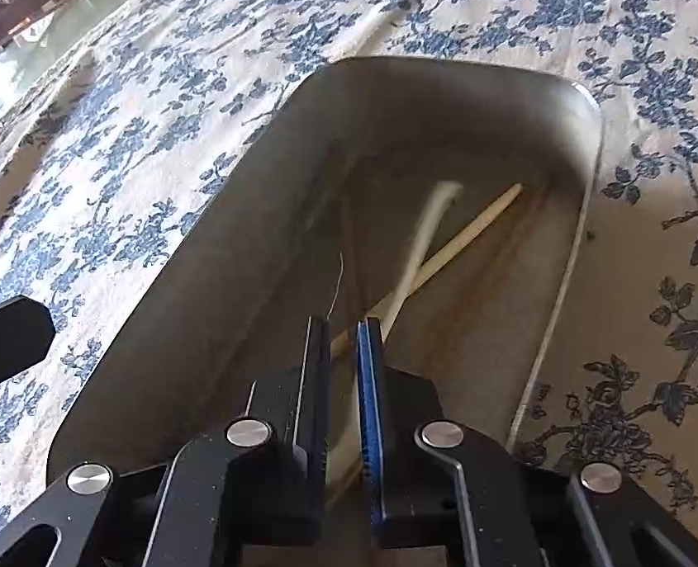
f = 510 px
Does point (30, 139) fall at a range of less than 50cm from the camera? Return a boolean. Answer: true
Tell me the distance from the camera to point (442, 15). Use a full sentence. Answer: Measured from the camera, point (442, 15) is 29.2cm away.
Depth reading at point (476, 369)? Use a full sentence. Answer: Seen from the camera, point (476, 369) lies at a depth of 17.1cm.
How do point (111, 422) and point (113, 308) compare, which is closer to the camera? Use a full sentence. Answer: Comparing point (111, 422) with point (113, 308), the nearer to the camera is point (111, 422).
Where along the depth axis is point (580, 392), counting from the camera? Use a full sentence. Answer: Point (580, 392) has a depth from the camera of 15.7cm.
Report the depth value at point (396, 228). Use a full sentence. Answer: The camera depth at point (396, 228) is 21.0cm.
